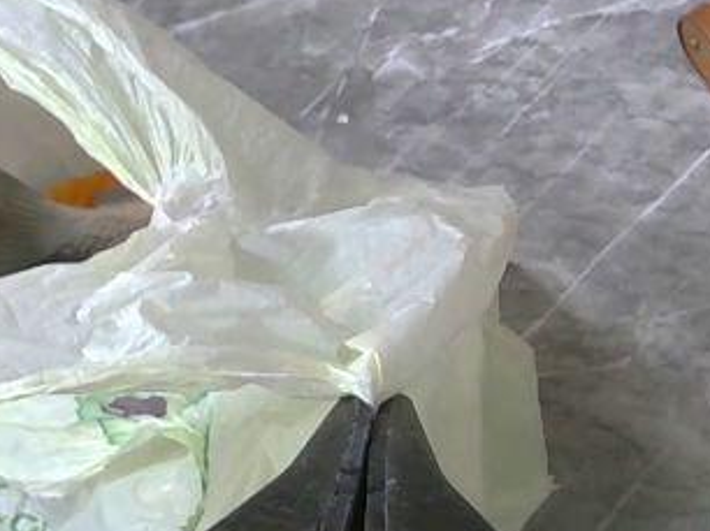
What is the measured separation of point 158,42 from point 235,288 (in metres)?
0.113

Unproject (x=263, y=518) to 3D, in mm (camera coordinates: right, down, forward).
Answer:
(-9, 26, 92)

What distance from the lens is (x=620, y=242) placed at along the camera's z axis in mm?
386

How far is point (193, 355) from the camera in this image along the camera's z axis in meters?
0.146

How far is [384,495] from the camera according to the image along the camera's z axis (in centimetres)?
9.8

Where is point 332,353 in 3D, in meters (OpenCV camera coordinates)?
(-0.003, 0.015, 0.150)

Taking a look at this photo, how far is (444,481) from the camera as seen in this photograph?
10.3 cm

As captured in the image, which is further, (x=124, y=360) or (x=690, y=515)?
(x=690, y=515)

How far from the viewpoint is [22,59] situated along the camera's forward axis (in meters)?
0.236

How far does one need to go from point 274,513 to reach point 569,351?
0.303 m

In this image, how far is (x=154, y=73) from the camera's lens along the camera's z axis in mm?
229

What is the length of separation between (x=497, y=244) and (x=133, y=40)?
0.364 feet

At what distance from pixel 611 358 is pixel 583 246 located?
5.0cm

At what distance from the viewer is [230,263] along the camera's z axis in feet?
0.605

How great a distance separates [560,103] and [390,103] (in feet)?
0.265

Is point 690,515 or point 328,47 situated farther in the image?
point 328,47

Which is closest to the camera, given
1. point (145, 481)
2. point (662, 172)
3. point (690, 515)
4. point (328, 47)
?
point (145, 481)

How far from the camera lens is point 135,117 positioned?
0.229 m

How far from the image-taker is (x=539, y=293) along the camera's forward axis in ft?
1.283

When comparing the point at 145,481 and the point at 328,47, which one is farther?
the point at 328,47

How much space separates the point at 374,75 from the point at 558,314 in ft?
0.492

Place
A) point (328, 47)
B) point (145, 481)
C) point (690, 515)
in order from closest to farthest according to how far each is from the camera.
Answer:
point (145, 481), point (690, 515), point (328, 47)

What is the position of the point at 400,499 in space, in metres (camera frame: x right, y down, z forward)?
(0.005, 0.025, 0.096)
